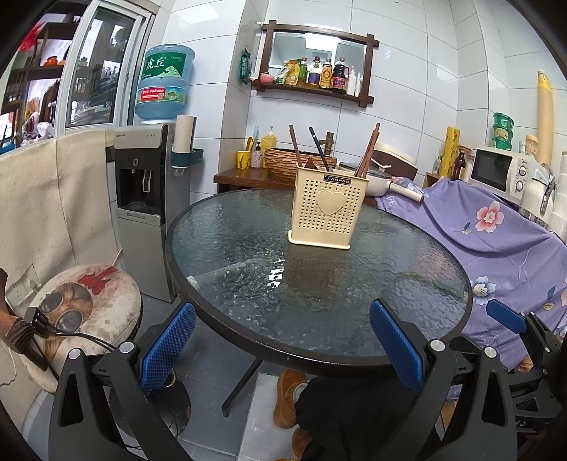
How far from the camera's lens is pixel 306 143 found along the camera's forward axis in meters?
1.300

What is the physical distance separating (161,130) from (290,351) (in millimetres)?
898

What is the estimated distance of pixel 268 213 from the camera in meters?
0.590

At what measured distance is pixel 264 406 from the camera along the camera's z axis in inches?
26.45

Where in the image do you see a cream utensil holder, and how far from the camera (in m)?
[328,213], 0.416 m

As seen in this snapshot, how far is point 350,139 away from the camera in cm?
124.7

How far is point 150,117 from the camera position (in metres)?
0.747

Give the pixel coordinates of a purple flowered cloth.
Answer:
[496, 234]

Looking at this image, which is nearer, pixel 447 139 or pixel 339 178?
pixel 339 178

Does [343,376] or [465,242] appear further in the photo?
[465,242]

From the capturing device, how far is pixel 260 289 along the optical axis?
1.009ft

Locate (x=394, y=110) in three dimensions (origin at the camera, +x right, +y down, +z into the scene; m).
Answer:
(0.730, -0.844, 1.111)

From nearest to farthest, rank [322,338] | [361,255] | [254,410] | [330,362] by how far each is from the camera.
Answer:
[330,362], [322,338], [361,255], [254,410]

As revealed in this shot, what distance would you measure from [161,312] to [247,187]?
0.823 metres

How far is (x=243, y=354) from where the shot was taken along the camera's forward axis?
2.936ft

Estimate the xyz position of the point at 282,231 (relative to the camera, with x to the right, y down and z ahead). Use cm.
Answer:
(-0.1, -1.7, 49.9)

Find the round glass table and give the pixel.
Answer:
(220, 248)

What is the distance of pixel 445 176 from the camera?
1.053 m

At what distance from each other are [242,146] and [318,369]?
134.4cm

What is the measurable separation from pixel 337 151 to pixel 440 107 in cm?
89.0
